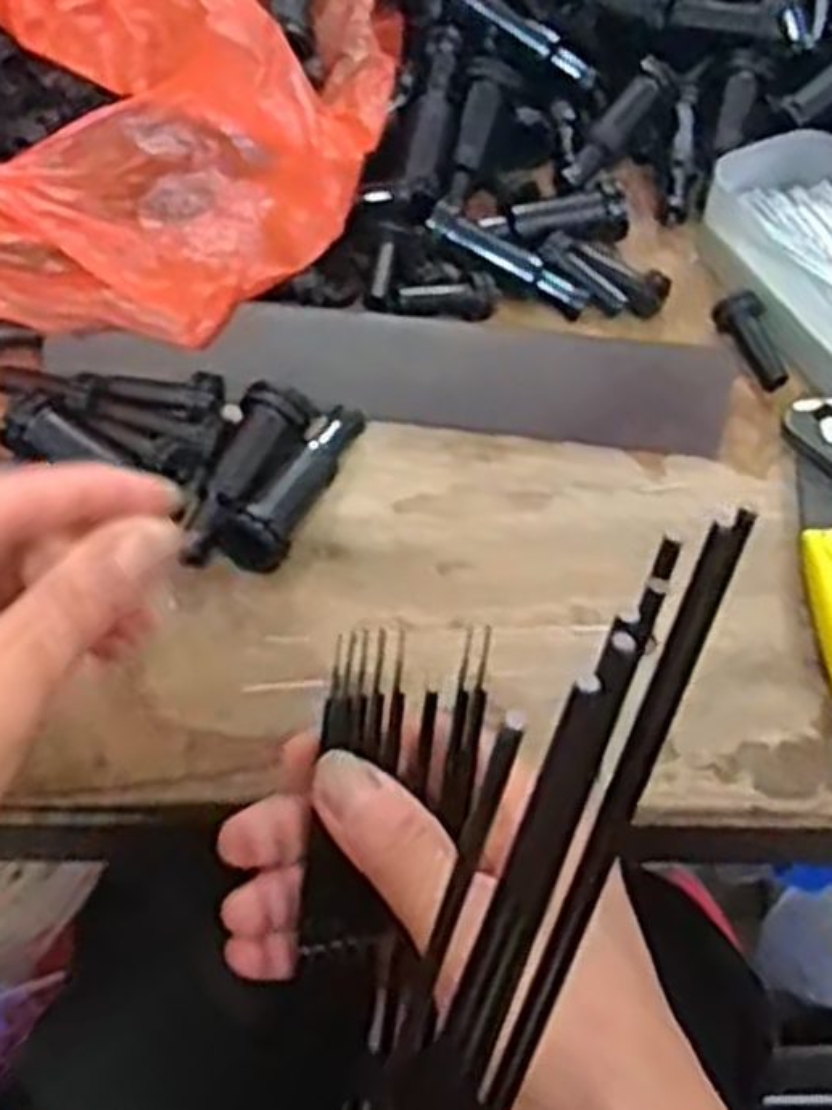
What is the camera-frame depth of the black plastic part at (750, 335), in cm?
47.5
